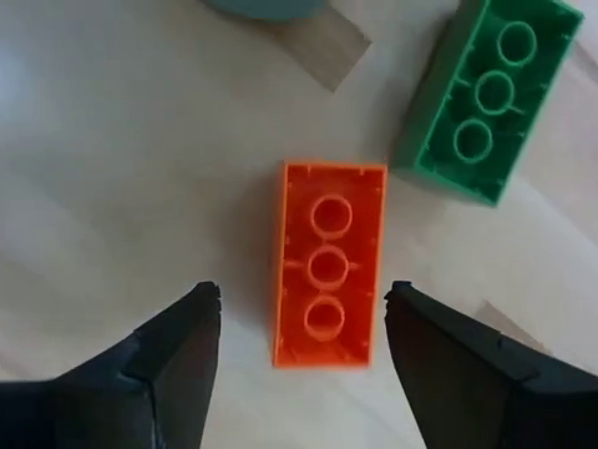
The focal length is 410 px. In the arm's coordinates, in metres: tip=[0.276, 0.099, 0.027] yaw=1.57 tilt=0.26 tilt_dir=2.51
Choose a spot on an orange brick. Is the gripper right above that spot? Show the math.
Orange brick: pixel (329, 263)
Where the gripper would land: (292, 283)
Gap right in the picture ~ 0.011 m
Gap up in the picture ~ 0.005 m
Picture right, in the arm's axes = (cos(yaw), sin(yaw)) = (cos(1.57), sin(1.57)) = (0.001, 1.000)
Picture up, in the arm's axes = (-sin(yaw), cos(yaw)) = (-1.000, 0.001)
Move = gap right * picture right + gap up * picture up = 0.011 * (0.001, 1.000) + 0.005 * (-1.000, 0.001) = (-0.005, 0.011) m
Goal = tip + move = (0.276, 0.099) + (-0.005, 0.011) = (0.271, 0.110) m
Length of the move = sqrt((-0.005)**2 + 0.011**2) = 0.012 m
Lined up (within 0.02 m)? 0.012 < 0.02, so yes
